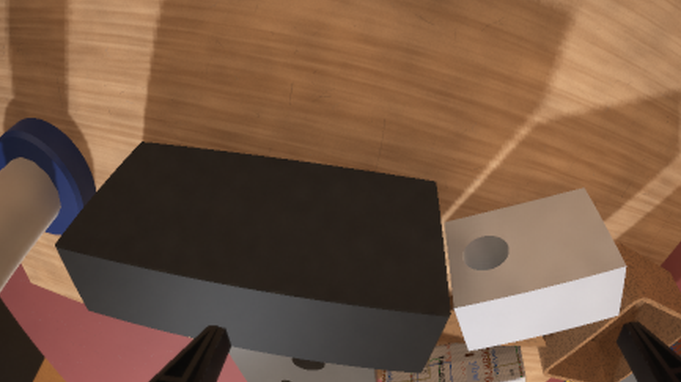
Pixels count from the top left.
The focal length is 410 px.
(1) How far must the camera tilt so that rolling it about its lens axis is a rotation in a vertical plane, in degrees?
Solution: 54
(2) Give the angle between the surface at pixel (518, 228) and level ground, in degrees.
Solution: 90
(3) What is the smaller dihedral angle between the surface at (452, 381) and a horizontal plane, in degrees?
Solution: 89
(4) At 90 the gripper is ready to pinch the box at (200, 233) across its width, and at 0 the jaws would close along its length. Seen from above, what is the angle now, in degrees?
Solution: 10
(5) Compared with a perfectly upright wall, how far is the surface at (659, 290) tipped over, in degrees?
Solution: 0
